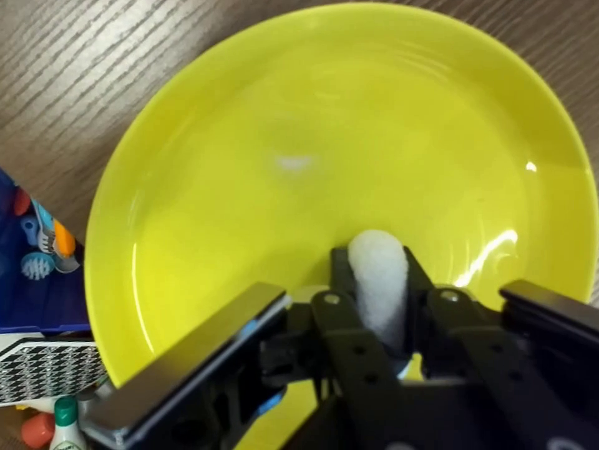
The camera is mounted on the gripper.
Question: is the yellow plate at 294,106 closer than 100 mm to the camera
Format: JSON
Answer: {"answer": false}

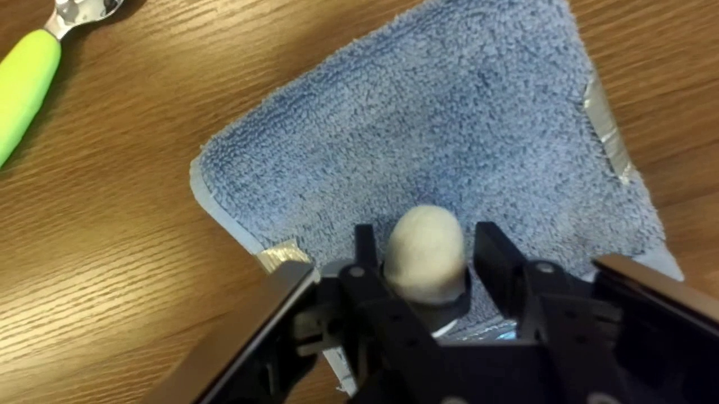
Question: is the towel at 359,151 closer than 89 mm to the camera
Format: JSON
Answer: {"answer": false}

